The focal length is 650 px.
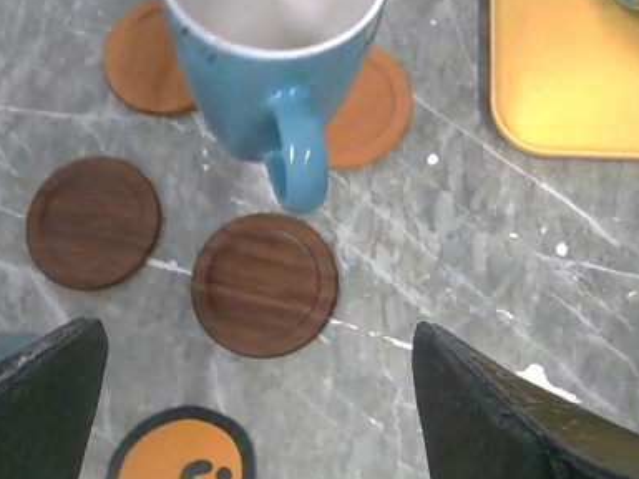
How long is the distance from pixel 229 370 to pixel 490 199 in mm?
191

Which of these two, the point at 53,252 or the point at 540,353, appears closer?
the point at 540,353

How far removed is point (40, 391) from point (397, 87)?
0.348 m

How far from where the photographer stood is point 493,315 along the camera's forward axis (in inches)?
15.30

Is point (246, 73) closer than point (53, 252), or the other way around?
point (246, 73)

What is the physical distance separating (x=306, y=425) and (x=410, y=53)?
0.815ft

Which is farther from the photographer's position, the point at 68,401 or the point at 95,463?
the point at 95,463

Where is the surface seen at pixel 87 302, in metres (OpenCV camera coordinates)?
(-0.148, 0.040, 0.404)

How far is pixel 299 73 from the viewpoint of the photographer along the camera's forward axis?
22.4 cm

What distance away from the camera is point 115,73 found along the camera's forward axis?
1.440 feet

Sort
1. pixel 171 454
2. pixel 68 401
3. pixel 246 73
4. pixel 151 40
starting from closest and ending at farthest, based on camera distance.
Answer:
pixel 68 401 < pixel 246 73 < pixel 171 454 < pixel 151 40

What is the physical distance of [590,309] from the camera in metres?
0.387

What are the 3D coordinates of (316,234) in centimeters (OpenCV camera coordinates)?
(-0.2, -0.3, 40.1)

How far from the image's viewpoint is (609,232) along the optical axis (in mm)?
398

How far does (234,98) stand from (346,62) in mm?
42

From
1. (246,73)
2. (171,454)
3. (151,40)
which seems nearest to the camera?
(246,73)

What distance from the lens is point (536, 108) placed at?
0.417 m

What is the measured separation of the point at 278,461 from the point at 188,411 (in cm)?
6.1

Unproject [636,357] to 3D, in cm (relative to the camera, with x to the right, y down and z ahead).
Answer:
(18.1, 6.8, 37.9)

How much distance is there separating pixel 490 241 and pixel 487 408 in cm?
30.5

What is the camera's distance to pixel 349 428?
376 millimetres

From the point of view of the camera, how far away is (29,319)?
40.2 centimetres

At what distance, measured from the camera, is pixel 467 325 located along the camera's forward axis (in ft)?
1.273
